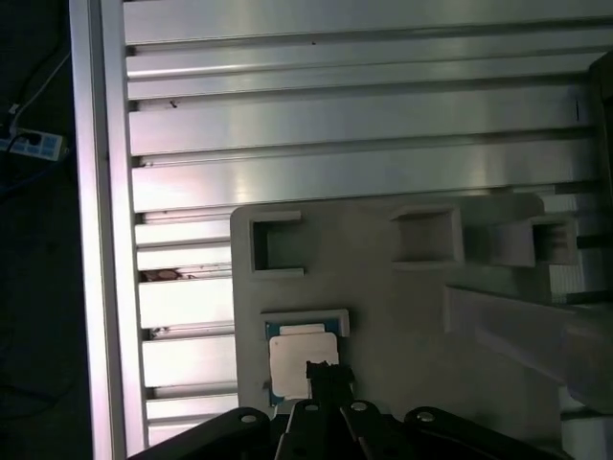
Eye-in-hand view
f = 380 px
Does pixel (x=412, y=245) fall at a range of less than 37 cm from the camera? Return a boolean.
True

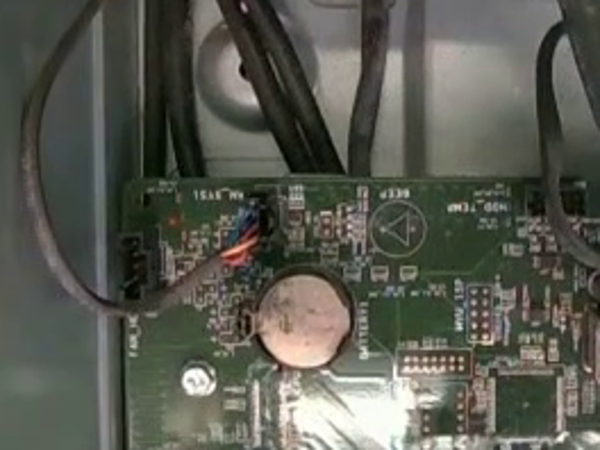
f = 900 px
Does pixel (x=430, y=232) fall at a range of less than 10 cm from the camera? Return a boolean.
False

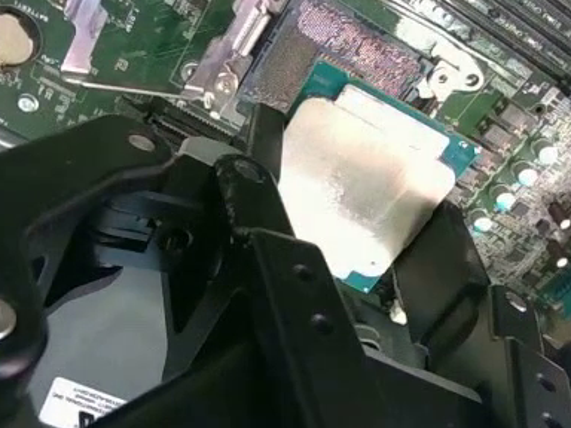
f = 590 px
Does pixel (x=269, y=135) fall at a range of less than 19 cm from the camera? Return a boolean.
True

